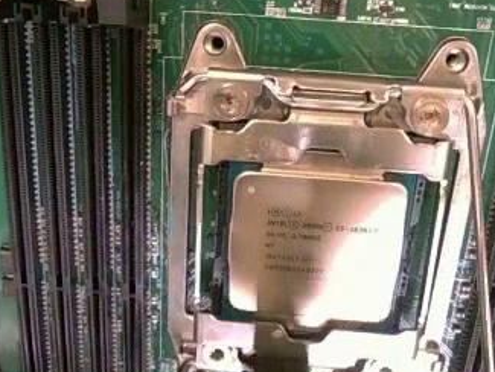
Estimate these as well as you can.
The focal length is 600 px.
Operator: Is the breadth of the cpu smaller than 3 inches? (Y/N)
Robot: Y
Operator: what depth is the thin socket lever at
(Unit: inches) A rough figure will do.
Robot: 6
